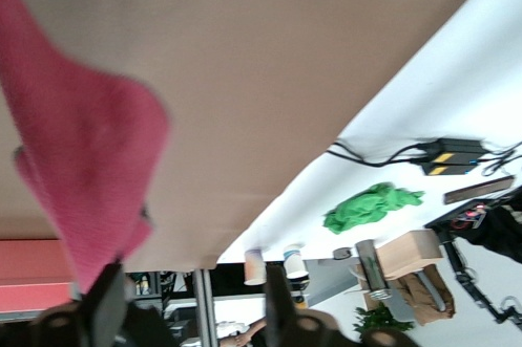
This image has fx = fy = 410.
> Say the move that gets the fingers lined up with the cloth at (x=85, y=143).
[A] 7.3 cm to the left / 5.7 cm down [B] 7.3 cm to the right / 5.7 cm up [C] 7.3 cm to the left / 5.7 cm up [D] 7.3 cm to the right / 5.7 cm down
C
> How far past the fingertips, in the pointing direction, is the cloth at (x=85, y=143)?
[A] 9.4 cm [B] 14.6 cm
A
